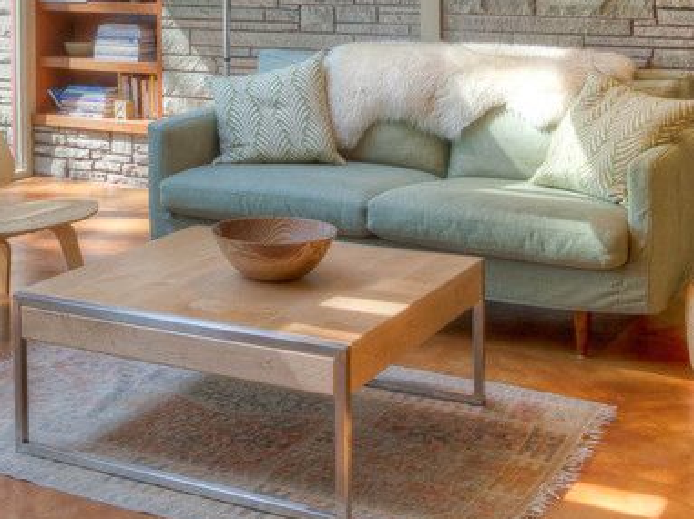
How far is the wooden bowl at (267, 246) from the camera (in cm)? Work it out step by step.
Edges: (212, 232), (337, 232)
Physical size: about 31.0 cm
Size in pixels = 337 - 212 = 125 px
Focal length: about 1410 px
Depth = focal length * physical size / size in pixels = 1410 * 31.0 / 125 = 349.7 cm
